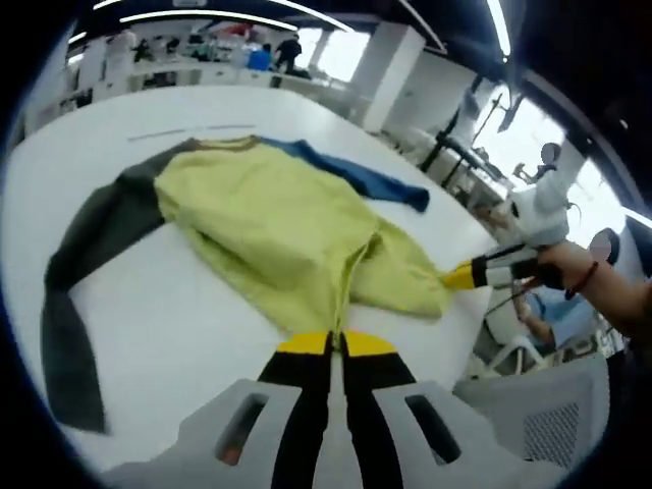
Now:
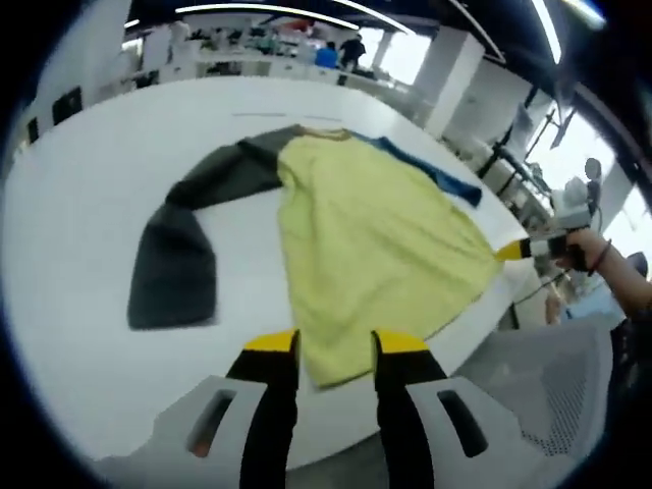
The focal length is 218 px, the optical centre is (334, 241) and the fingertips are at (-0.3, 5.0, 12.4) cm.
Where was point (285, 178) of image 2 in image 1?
[168, 212]
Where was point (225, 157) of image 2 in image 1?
[97, 205]
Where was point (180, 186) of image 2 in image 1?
[53, 262]
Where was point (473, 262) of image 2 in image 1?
[413, 292]
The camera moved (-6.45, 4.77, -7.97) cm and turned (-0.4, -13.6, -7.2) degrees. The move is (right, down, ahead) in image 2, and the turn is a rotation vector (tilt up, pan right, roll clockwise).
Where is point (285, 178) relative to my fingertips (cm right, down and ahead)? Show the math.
In image 1: (168, 212)
Lens distortion: too large to triangulate
Estimated depth ≈ 27.4 cm
Right of the camera ≈ -6.4 cm
Down from the camera ≈ -8.3 cm
Offset = (right, down, depth) - fingertips = (-6.4, -8.3, 27.4) - (-0.3, 5.0, 12.4) = (-6.1, -13.3, 15.0) cm
Would the fingertips close on that exact spot? no
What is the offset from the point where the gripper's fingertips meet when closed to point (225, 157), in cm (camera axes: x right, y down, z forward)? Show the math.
In image 1: (97, 205)
Lens distortion: too large to triangulate
Estimated depth ≈ 24.2 cm
Right of the camera ≈ -14.1 cm
Down from the camera ≈ -10.9 cm
Offset = (right, down, depth) - fingertips = (-14.1, -10.9, 24.2) - (-0.3, 5.0, 12.4) = (-13.8, -15.9, 11.8) cm
Would the fingertips close on that exact spot? no
